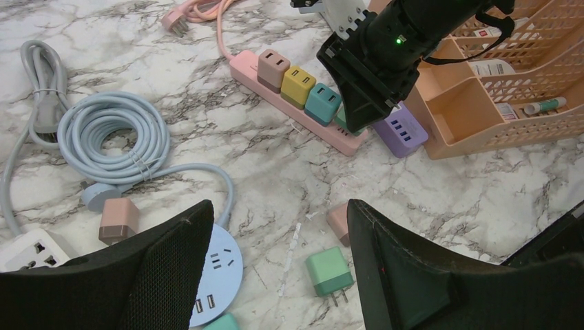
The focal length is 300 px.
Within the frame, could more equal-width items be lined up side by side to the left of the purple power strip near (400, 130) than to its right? yes
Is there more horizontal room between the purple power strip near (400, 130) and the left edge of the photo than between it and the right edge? yes
